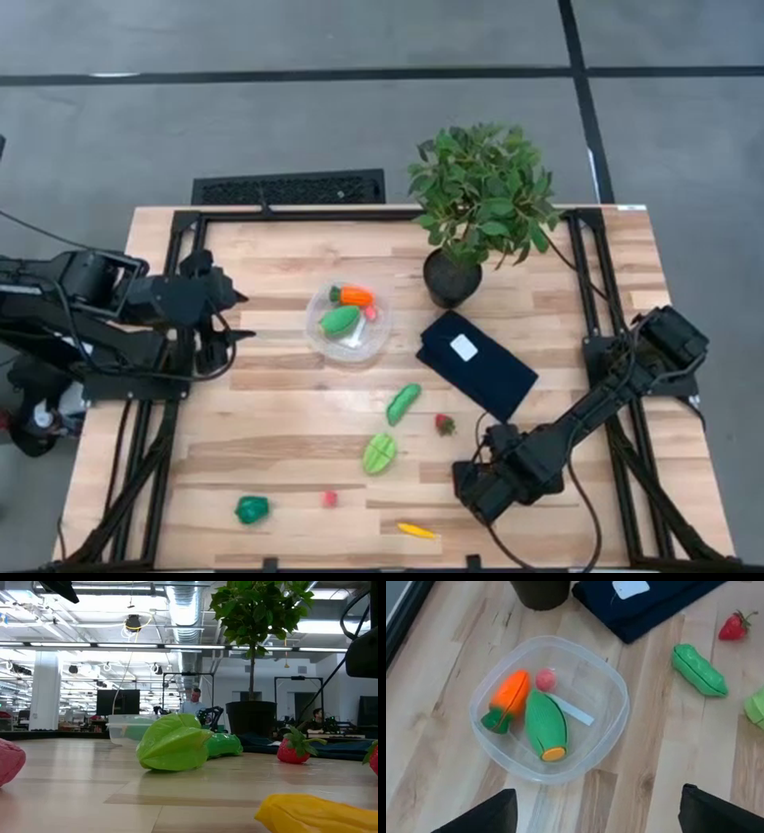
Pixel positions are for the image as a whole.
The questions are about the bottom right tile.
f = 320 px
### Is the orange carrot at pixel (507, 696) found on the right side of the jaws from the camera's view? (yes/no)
No

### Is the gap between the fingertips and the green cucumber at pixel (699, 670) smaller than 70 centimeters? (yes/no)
Yes

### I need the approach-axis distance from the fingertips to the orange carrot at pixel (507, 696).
29.0 centimeters

